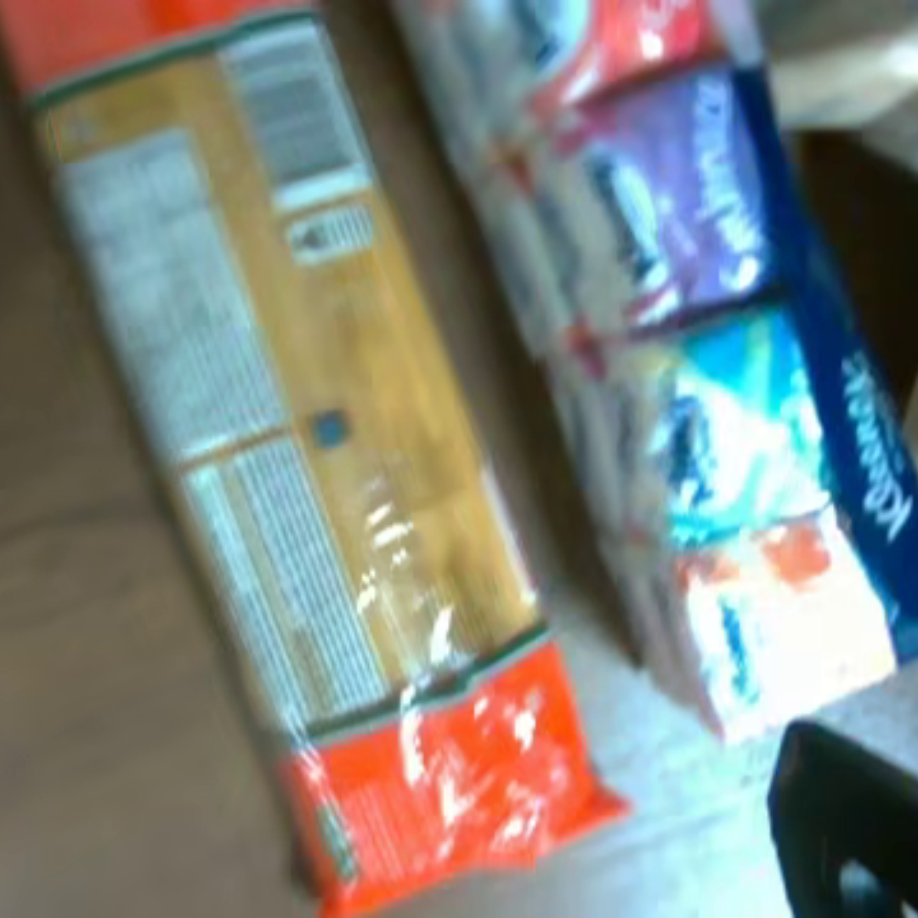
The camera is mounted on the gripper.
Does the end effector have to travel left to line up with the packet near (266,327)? yes
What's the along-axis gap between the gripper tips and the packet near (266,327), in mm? 140 mm
